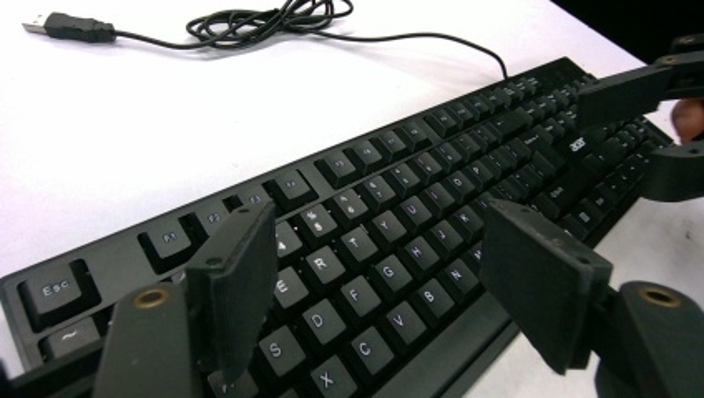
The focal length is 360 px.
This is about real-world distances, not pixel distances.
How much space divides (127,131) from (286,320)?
0.14 meters

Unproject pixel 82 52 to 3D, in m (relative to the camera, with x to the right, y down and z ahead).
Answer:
(-0.163, -0.089, 0.215)

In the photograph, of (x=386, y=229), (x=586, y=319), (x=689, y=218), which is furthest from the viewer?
(x=689, y=218)

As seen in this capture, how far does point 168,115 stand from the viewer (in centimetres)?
20.5

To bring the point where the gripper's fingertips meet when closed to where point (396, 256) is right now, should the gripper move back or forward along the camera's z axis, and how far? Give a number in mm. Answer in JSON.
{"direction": "forward", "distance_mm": 50}

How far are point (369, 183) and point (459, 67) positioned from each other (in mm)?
194

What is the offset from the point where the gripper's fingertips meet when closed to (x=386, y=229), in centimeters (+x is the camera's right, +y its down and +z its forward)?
(0.6, 0.7, 5.7)

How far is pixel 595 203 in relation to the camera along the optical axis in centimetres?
22.6

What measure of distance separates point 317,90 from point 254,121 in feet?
0.18

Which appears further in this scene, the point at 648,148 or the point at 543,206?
the point at 648,148

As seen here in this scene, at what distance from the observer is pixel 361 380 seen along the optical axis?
134 millimetres

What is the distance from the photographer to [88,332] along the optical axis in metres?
0.12

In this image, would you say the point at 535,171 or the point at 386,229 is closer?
the point at 386,229

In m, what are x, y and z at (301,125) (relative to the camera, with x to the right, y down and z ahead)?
(-0.032, -0.047, 0.227)

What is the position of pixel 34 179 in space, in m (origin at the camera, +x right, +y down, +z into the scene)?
(-0.145, -0.009, 0.163)

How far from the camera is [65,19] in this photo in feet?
0.71

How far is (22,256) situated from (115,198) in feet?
0.13

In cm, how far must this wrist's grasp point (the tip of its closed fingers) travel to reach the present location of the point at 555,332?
5.7

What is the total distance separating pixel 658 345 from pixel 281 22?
28.2cm

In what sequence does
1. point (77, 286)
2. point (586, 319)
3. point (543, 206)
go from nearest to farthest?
point (586, 319) < point (77, 286) < point (543, 206)

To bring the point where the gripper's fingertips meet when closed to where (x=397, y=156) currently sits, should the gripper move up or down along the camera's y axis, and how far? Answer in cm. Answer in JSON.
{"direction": "up", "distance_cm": 3.1}

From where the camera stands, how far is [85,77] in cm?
20.5

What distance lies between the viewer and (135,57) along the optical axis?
22.4 centimetres

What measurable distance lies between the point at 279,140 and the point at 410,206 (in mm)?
89

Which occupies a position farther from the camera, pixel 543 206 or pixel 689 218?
pixel 689 218

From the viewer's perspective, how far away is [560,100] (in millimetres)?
286

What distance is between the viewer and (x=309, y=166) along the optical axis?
18.3cm
